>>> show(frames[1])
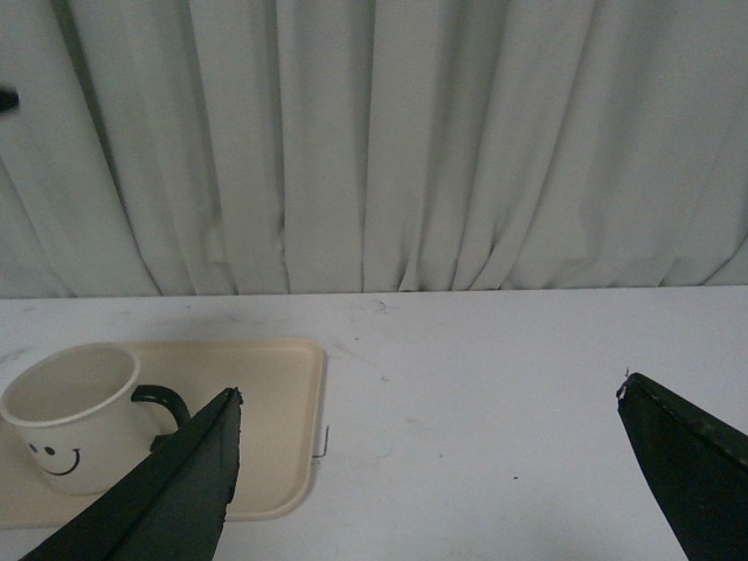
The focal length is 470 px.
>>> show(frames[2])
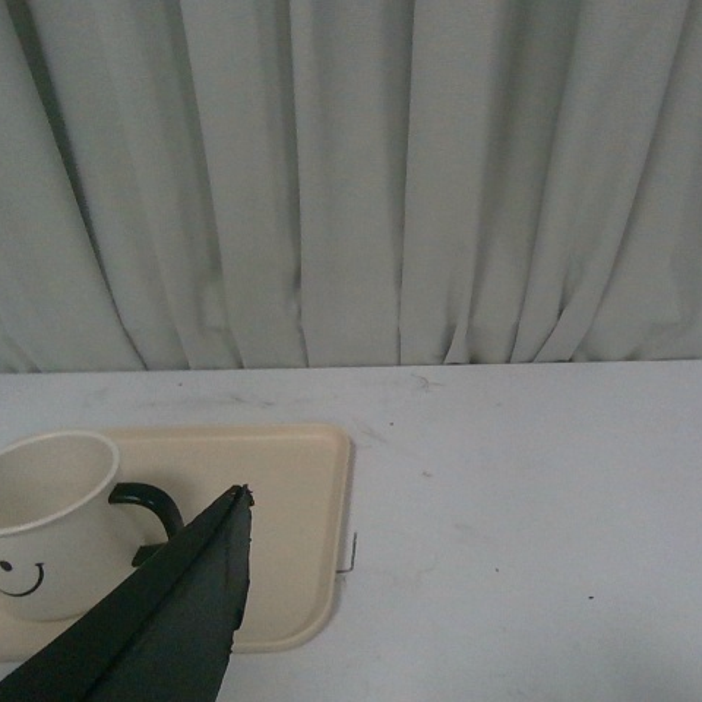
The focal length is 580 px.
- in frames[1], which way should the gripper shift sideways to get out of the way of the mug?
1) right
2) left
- 1)
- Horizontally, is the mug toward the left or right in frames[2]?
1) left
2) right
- 1)
